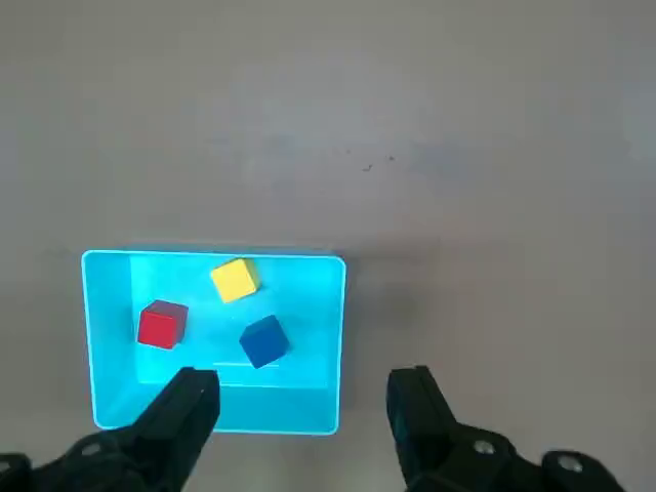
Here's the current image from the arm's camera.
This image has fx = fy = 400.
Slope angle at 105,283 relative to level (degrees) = 86
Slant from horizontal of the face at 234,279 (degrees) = 3
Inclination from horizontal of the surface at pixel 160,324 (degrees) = 2
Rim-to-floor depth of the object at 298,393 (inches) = 3.8
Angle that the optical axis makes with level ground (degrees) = 81
